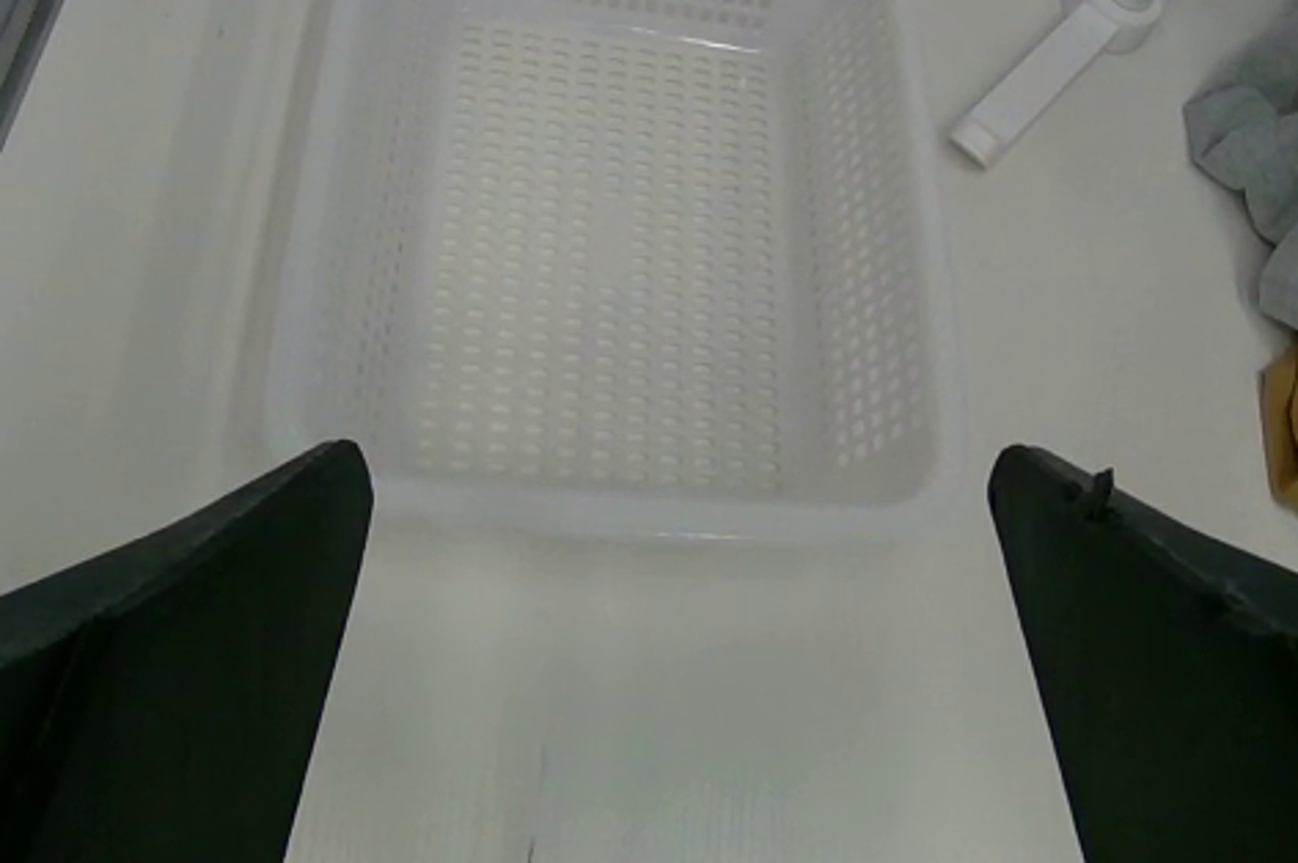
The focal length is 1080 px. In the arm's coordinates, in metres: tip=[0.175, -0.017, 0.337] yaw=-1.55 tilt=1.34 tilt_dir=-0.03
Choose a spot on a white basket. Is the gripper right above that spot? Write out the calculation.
White basket: pixel (617, 262)
Where the gripper would land: (525, 727)
Gap right in the picture ≈ 0.029 m
Gap up in the picture ≈ 0.222 m
Picture right, in the arm's axes = (cos(yaw), sin(yaw)) = (cos(-1.55), sin(-1.55)) = (0.021, -1.000)
Picture up, in the arm's axes = (-sin(yaw), cos(yaw)) = (1.000, 0.021)
Move = gap right * picture right + gap up * picture up = 0.029 * (0.021, -1.000) + 0.222 * (1.000, 0.021) = (0.223, -0.024) m
New position = tip + move = (0.175, -0.017) + (0.223, -0.024) = (0.398, -0.041) m
Distance to move = sqrt(0.223^2 + (-0.024)^2) = 0.224 m
Lined up (within 0.02 m)? 0.224 >= 0.02, so no
